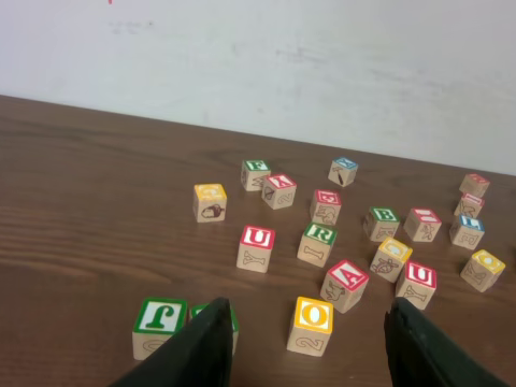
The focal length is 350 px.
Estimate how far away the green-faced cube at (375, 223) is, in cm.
41.0
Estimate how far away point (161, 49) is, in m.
0.527
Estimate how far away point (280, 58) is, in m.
0.552
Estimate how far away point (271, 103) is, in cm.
58.6
